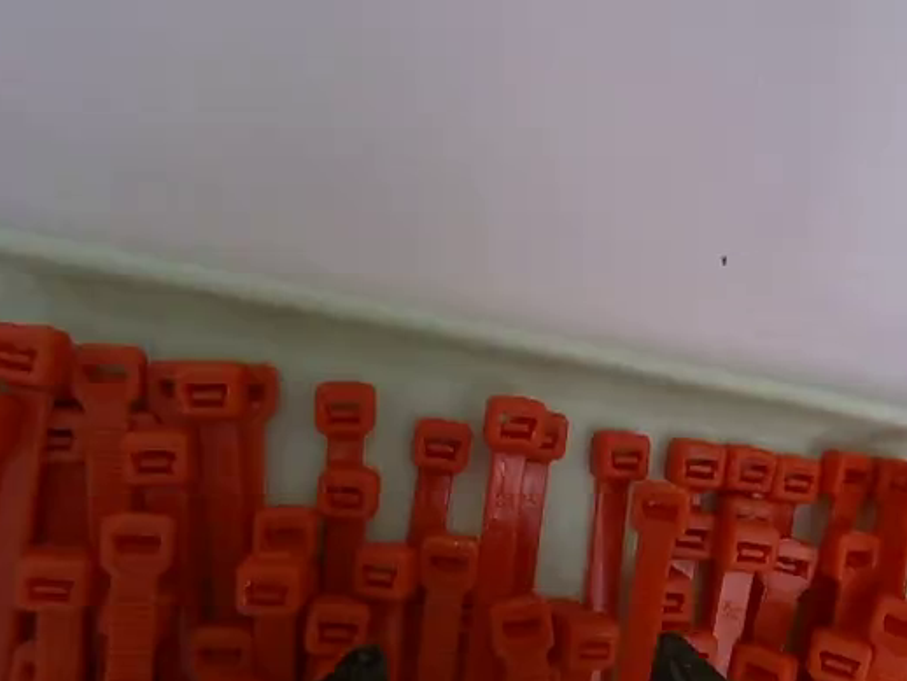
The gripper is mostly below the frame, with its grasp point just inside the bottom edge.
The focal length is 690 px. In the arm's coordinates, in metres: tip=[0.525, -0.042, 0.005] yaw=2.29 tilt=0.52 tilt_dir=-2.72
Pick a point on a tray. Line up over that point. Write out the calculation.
Tray: at (468, 358)
Going straight down, the gripper lands at: (506, 648)
Error right in the image ≈ -0.005 m
Error up in the image ≈ 0.047 m
Image right, in the arm's axes = (cos(yaw), sin(yaw)) = (cos(2.29), sin(2.29)) = (-0.659, 0.752)
Image up, in the arm's axes = (-sin(yaw), cos(yaw)) = (-0.752, -0.659)
Move = error right × image right + error up × image up = -0.005 × (-0.659, 0.752) + 0.047 × (-0.752, -0.659) = (-0.032, -0.035) m
Goal = tip + move = (0.525, -0.042) + (-0.032, -0.035) = (0.493, -0.077) m
Length of the move = √((-0.032)² + (-0.035)²) = 0.047 m
Lined up already (within 0.02 m)? 0.047 ≥ 0.02, so no
